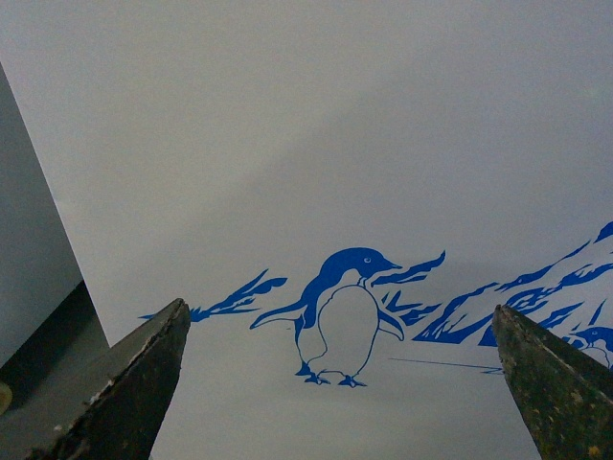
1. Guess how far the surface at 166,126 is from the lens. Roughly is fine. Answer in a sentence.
The surface at 166,126 sits 20 centimetres from the camera.
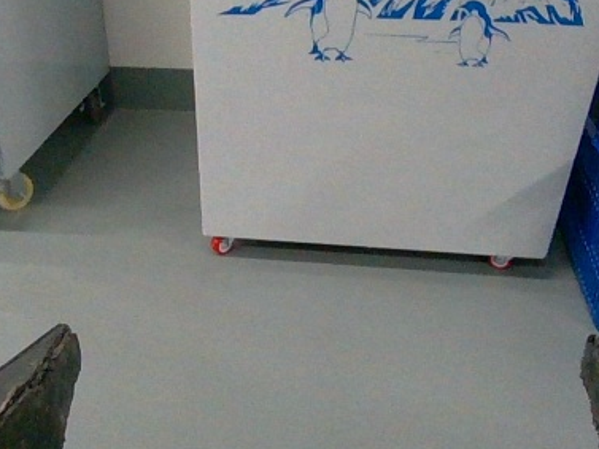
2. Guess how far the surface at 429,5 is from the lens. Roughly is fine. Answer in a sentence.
The surface at 429,5 sits 72 centimetres from the camera.
